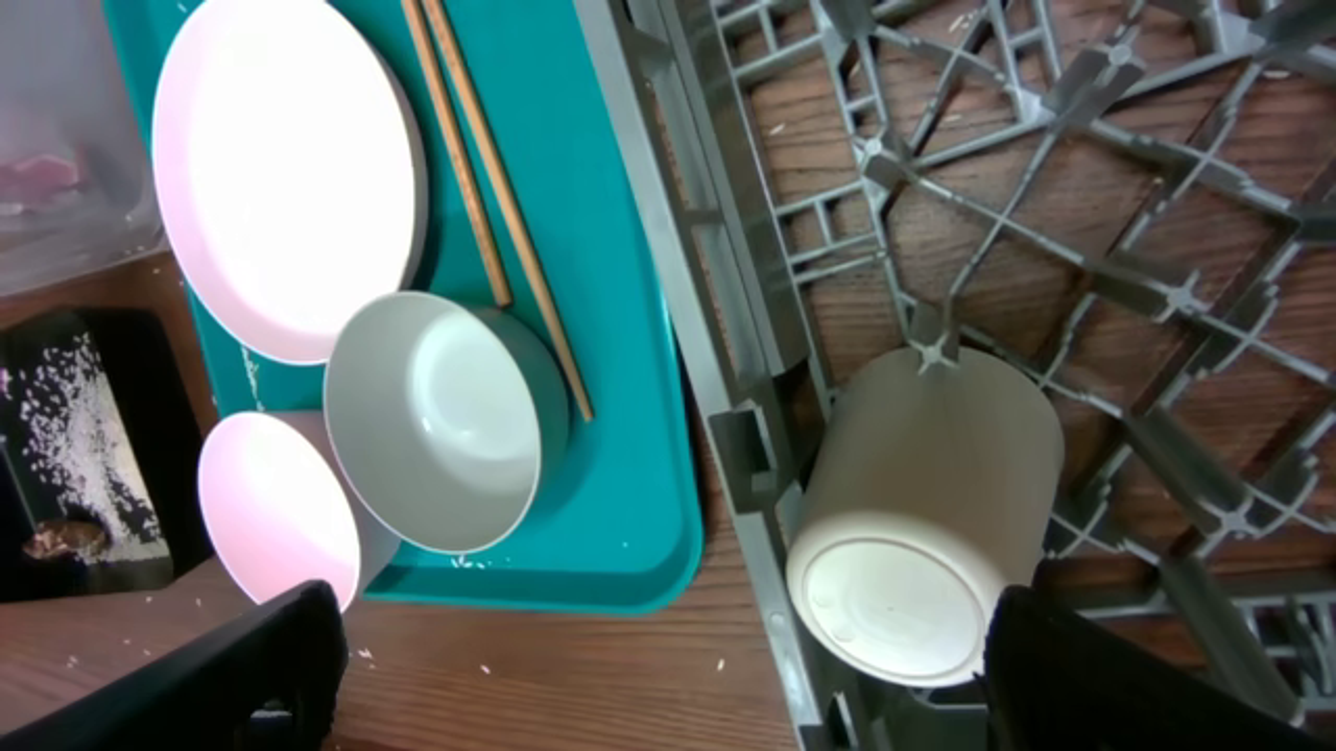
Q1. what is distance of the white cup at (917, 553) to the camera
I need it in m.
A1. 0.158 meters

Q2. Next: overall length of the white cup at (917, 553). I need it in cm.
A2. 10.1 centimeters

